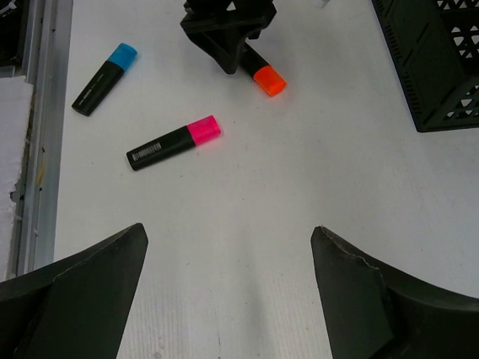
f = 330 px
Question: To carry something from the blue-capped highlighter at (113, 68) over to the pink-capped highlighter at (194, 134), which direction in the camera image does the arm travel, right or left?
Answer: right

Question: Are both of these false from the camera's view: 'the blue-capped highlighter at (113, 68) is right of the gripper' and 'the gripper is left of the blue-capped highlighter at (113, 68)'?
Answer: yes

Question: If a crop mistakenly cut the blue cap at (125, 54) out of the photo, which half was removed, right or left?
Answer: left

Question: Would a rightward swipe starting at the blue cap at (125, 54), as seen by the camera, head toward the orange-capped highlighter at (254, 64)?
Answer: yes

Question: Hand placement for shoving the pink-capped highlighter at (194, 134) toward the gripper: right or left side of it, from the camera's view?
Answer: left

